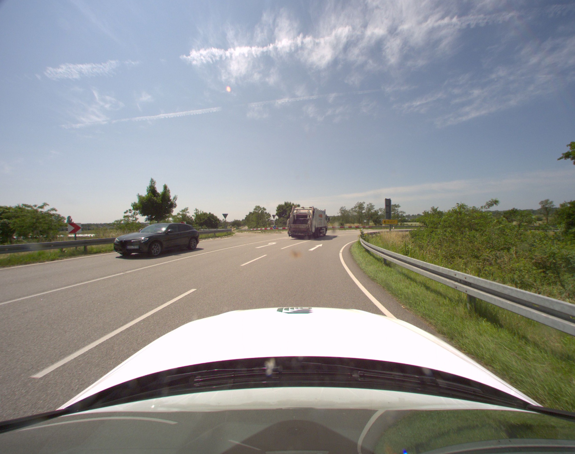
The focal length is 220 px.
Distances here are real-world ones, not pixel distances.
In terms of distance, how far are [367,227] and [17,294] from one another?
53139 millimetres

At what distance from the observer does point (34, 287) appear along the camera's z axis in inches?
211

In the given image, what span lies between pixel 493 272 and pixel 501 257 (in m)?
0.55

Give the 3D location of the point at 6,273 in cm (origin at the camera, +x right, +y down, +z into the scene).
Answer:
(-898, 150, 679)

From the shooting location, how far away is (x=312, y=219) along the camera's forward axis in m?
23.2

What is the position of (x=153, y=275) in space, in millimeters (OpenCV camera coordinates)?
(-4359, 1546, 6789)

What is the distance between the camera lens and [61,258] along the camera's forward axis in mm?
9283

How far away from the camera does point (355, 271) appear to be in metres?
7.19

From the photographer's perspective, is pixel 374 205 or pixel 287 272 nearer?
pixel 287 272

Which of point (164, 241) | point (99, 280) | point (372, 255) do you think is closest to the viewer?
point (99, 280)

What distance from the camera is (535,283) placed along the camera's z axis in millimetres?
5348

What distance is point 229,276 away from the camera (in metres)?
6.49

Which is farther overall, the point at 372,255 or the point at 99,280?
the point at 372,255

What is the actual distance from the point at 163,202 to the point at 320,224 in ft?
63.9

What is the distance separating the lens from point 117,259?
31.9ft

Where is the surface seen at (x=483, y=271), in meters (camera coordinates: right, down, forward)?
(5.29, 1.24, 5.92)

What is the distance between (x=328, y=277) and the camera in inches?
251

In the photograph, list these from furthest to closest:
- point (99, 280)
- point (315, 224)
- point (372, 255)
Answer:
point (315, 224) → point (372, 255) → point (99, 280)

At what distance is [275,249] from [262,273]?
7017 millimetres

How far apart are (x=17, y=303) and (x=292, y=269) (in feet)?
20.8

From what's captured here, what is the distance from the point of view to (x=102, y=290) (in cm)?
510

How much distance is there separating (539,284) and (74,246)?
57.4 feet

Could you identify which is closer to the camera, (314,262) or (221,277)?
(221,277)
